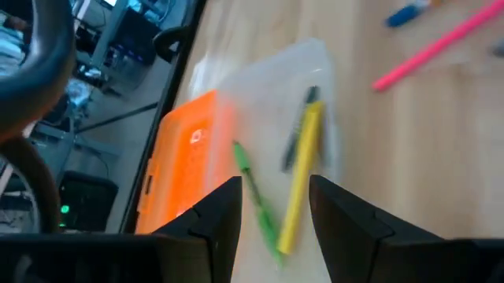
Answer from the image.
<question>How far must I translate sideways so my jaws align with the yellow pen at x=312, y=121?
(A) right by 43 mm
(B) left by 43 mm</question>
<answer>A</answer>
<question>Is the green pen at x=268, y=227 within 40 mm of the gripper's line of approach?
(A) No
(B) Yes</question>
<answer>A</answer>
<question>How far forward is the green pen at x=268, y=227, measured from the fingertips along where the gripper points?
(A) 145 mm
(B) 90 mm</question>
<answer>B</answer>
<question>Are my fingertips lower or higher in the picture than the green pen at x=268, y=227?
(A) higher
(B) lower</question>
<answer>A</answer>
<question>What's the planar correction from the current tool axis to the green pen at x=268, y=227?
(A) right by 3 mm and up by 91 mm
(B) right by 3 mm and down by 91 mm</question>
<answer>B</answer>
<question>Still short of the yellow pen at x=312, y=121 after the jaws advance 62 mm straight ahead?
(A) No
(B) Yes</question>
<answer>B</answer>
